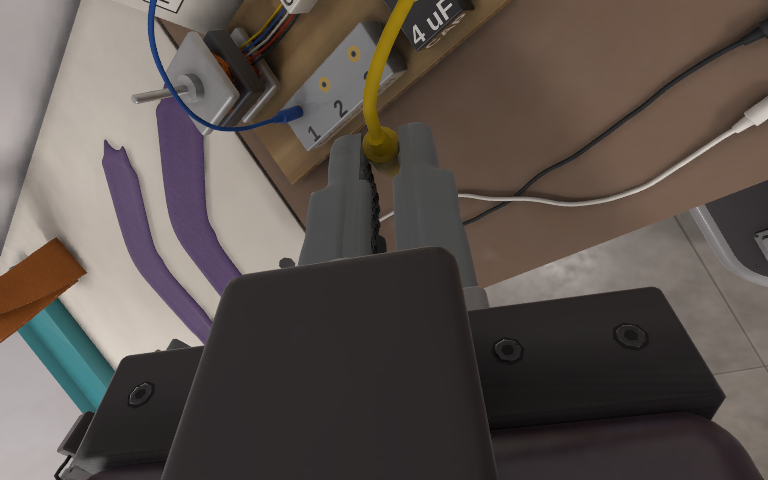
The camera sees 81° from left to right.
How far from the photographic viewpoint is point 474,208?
435mm

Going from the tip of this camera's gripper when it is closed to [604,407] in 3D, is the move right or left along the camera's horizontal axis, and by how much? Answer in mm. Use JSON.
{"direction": "right", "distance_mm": 28}

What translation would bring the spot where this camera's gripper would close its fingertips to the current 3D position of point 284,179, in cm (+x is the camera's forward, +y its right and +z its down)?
(39.1, -12.3, -4.7)

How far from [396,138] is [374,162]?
0.033 ft

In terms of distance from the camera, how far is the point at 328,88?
1.340 ft

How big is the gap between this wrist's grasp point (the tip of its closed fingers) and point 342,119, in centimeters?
27.7

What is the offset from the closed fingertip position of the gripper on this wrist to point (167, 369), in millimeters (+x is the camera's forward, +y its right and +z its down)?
(-78, -39, 49)

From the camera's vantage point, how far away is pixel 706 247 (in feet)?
3.511

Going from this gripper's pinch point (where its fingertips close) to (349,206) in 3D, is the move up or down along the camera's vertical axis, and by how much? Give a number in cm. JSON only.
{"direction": "down", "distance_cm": 1.8}

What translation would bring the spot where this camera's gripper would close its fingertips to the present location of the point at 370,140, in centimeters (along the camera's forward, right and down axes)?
(-2.4, -0.5, -0.3)

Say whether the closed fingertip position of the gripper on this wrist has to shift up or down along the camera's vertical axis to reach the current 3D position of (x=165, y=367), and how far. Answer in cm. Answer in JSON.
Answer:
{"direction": "down", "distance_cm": 4.9}

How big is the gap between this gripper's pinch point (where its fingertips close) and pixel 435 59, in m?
0.257

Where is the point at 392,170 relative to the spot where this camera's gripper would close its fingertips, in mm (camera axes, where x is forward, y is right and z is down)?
(0, 2, 2)

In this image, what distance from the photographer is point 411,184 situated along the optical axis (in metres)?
0.121

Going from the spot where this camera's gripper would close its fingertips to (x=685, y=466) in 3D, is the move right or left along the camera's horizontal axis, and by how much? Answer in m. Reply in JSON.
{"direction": "right", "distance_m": 0.034}

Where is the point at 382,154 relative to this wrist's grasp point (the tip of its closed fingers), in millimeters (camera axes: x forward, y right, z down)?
(-17, -2, 0)

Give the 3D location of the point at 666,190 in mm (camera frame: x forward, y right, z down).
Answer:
(346, 219, -38)

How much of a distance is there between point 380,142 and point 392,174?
1.27 inches

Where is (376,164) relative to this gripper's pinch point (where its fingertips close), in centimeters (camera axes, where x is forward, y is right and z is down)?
(-1.1, -0.4, 0.2)
